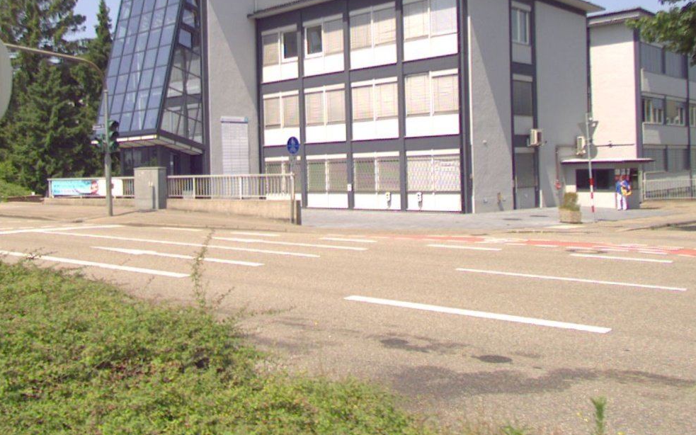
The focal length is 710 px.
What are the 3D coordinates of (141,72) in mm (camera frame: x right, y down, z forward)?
(-12321, -8412, 40828)

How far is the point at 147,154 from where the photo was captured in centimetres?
3691

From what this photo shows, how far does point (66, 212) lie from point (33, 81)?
21.8 m

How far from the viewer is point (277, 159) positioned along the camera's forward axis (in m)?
39.5

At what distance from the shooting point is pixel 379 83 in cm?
3460

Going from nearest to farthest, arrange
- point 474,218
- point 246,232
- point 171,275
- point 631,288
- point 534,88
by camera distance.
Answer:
point 631,288 → point 171,275 → point 246,232 → point 474,218 → point 534,88

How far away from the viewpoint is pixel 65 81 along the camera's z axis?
150ft

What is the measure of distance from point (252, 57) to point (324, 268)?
97.7 ft

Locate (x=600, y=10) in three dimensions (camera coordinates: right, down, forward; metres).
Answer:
(14.45, -11.62, 41.74)

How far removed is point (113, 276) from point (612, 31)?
46183mm

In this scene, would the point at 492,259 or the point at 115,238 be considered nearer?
the point at 492,259

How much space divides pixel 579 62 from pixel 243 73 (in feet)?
62.3

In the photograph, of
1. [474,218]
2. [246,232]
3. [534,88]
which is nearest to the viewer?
[246,232]

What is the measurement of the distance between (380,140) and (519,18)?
925 centimetres

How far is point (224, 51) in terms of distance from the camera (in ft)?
124

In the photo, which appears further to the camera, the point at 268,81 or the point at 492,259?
the point at 268,81

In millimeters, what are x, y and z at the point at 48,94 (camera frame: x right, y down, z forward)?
(-17927, -7108, 40374)

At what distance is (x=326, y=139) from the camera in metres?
37.0

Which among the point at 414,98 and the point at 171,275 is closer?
the point at 171,275

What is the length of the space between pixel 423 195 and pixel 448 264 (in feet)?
69.4

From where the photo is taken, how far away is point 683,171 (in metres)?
56.1

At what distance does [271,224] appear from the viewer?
24.0m

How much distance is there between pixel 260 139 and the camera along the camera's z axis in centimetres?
3986
